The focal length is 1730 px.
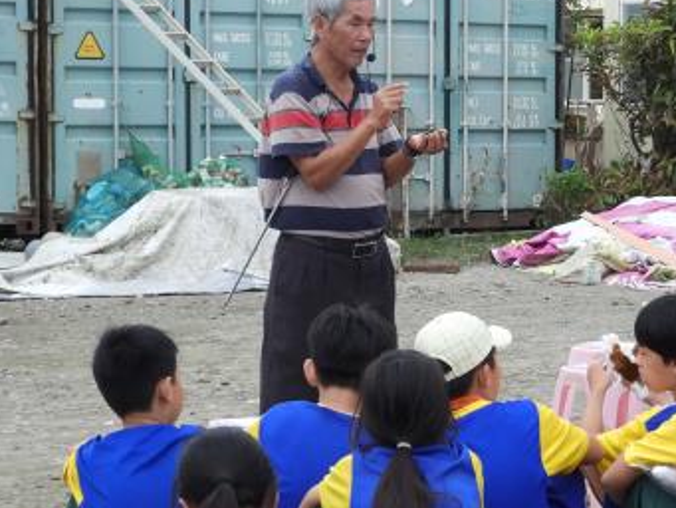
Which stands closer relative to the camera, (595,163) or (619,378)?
(619,378)

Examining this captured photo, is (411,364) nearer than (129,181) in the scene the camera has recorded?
Yes

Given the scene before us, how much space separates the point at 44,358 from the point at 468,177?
6.33 m

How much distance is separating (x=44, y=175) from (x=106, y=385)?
995 cm

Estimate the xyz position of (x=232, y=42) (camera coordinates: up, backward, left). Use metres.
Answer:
(1.75, -14.42, 0.87)

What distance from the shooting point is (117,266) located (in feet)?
40.7

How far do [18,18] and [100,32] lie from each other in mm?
640

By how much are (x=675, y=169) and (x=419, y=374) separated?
37.6 ft

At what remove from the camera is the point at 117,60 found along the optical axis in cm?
1406

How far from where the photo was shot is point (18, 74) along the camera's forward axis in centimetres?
1390

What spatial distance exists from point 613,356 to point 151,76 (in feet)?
31.0

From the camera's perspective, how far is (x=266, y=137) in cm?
539

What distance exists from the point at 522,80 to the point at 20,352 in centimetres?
690

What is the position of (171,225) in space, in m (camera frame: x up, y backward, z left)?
(0.21, -12.53, 1.19)

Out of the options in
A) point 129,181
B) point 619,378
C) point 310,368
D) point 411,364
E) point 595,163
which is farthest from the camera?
point 595,163

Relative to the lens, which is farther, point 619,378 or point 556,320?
point 556,320

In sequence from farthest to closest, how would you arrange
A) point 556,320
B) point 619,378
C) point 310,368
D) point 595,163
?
point 595,163 > point 556,320 > point 619,378 > point 310,368

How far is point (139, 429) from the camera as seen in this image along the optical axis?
169 inches

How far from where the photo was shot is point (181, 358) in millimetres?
9604

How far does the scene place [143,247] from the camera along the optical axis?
495 inches

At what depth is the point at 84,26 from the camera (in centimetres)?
1397

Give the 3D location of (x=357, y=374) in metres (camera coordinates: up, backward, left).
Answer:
(-0.30, -4.40, -0.05)

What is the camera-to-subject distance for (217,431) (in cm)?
334
